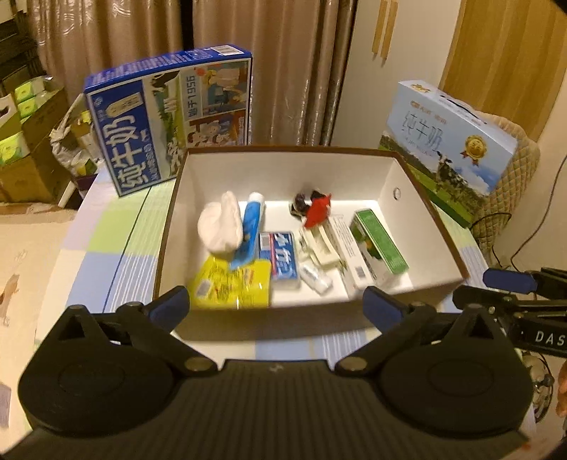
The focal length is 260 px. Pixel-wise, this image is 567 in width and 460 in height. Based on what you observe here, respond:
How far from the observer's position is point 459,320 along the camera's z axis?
0.229ft

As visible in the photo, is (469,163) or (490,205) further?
(490,205)

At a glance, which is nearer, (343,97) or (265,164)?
(265,164)

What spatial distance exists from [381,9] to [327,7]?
1.248 ft

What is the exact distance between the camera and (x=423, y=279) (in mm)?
339

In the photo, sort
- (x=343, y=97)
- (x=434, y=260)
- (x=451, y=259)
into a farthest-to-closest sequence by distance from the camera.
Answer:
(x=343, y=97)
(x=434, y=260)
(x=451, y=259)

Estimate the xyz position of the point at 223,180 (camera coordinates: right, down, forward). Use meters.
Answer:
(-0.084, -0.070, 0.413)

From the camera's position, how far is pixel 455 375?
4.6cm

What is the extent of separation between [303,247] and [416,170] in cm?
32.9

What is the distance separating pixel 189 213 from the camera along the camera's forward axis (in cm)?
37.5

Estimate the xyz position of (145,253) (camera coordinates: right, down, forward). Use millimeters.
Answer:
(-202, 45, 371)

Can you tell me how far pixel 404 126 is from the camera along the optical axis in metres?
0.480

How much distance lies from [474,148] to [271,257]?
415 millimetres

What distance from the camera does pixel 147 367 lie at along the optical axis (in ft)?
0.175

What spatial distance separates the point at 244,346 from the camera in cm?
29.9

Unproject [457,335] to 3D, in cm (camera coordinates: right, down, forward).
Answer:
(5.7, 3.5, 6.3)

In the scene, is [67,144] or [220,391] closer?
[220,391]

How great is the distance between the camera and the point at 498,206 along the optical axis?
64.5cm

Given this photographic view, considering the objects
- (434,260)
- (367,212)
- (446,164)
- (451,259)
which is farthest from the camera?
(446,164)

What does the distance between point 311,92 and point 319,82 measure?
81mm

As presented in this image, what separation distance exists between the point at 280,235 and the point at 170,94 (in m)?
0.281

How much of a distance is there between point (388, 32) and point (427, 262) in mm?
774

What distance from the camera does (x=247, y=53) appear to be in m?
0.375
